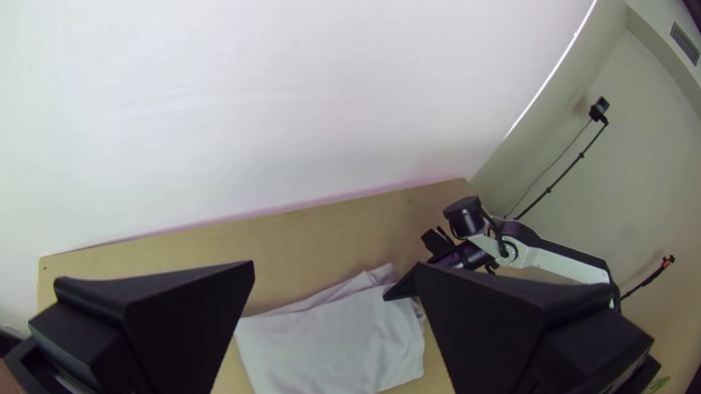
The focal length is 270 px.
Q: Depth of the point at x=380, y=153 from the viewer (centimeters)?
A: 57.6 centimeters.
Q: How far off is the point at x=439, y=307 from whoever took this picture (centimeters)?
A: 8.7 centimeters.
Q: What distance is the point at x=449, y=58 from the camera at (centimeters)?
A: 43.1 centimeters.
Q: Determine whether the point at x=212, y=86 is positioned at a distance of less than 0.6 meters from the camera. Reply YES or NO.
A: YES.
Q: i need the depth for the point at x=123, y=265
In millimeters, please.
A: 339 millimeters.
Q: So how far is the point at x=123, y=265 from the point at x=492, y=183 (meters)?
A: 1.570 meters.
